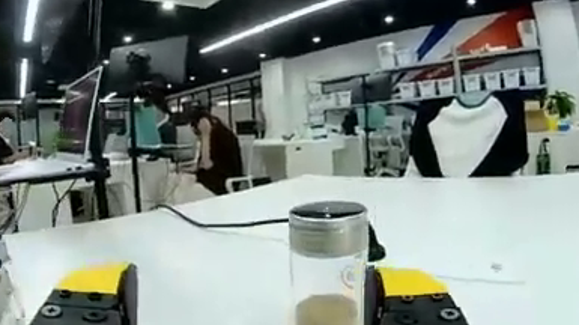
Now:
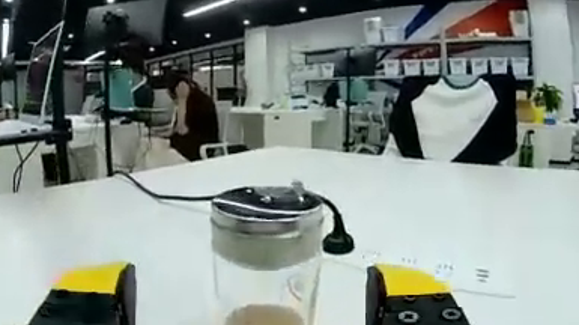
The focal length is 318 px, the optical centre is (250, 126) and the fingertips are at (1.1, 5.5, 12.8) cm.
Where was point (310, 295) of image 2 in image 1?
[359, 282]
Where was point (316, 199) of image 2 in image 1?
[360, 206]
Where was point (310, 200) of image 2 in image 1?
[356, 206]
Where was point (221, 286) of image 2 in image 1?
[296, 278]
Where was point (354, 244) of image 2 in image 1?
[384, 253]
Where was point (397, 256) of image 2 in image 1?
[411, 263]
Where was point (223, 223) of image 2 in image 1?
[297, 224]
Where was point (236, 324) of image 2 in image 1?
[305, 310]
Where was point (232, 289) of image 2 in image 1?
[303, 280]
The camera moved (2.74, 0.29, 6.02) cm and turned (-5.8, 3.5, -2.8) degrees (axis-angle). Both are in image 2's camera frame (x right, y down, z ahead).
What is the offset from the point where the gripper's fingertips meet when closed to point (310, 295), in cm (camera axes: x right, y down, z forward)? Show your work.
In image 1: (359, 282)
Lens distortion: too large to triangulate
Depth ≈ 13.7 cm
Right of the camera ≈ 2.9 cm
Down from the camera ≈ 8.3 cm
From the fingertips = (right, down, depth) − fingertips = (2.9, 8.3, 13.7) − (1.1, 5.5, 12.8) = (1.8, 2.8, 0.9) cm
Between the fingers? no
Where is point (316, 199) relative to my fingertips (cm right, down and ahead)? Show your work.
In image 1: (360, 206)
Lens distortion: too large to triangulate
Depth ≈ 15.0 cm
Right of the camera ≈ 3.2 cm
Down from the camera ≈ 3.6 cm
From the fingertips = (right, down, depth) − fingertips = (3.2, 3.6, 15.0) − (1.1, 5.5, 12.8) = (2.1, -1.9, 2.2) cm
Between the fingers? no
